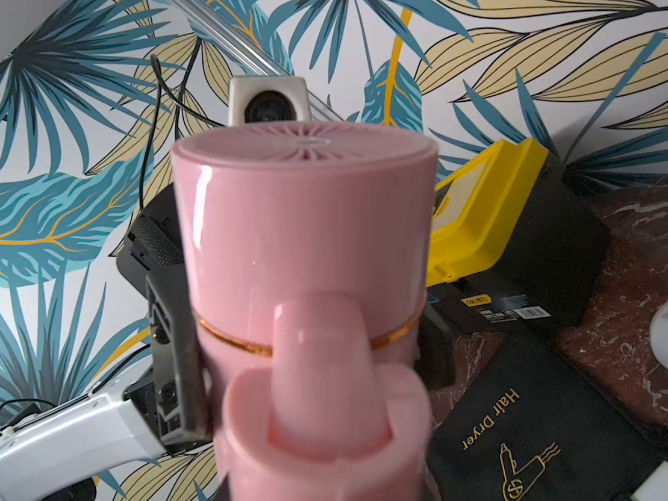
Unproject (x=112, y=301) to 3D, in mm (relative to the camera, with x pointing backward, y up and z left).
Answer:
(-746, -90, 416)

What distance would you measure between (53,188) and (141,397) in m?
0.641

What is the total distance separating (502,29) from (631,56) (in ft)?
0.465

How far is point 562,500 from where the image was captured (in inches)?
14.35

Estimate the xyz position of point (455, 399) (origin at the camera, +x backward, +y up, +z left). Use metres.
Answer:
(-0.586, -0.199, -0.173)

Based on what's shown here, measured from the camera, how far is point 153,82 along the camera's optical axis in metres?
0.814

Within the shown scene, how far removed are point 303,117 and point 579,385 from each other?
39.7cm

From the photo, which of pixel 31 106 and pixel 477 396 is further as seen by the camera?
pixel 31 106

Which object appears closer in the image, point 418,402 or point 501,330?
point 418,402

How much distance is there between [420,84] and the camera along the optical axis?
667mm

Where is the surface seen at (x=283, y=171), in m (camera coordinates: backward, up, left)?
(-0.076, 0.014, 0.010)

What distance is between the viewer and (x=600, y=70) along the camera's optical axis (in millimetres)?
480

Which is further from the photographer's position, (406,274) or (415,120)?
(415,120)

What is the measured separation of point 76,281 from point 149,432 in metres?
0.579

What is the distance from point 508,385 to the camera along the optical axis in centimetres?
49.2

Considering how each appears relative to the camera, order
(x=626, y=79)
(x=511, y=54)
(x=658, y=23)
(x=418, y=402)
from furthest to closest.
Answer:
1. (x=511, y=54)
2. (x=626, y=79)
3. (x=658, y=23)
4. (x=418, y=402)

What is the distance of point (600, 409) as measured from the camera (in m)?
0.381

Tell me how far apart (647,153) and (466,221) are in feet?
0.877

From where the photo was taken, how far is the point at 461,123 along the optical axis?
2.224 feet

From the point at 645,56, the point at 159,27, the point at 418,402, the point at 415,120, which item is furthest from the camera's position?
the point at 159,27

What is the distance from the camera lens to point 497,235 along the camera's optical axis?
0.444 m

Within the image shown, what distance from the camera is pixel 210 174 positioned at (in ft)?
0.267

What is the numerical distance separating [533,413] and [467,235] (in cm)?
19.3
